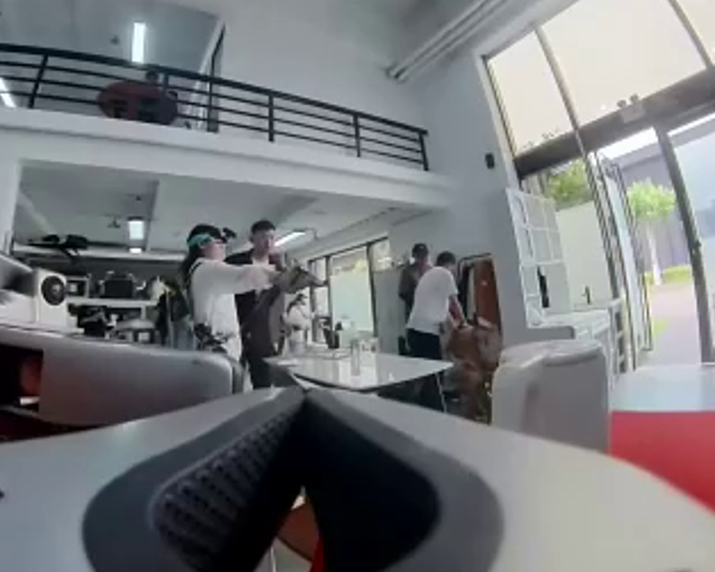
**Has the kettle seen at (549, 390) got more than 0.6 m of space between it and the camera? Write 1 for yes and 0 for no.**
0

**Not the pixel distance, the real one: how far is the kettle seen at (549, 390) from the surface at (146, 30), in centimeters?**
Straight line: 464.7 cm.

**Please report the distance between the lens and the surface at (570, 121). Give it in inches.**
I'd say 109.7 in.

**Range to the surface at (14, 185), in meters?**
1.682 m, roughly.

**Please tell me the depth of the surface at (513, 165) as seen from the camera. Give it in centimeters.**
329.2 cm, roughly.

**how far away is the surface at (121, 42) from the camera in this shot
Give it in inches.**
It's about 112.3 in away.

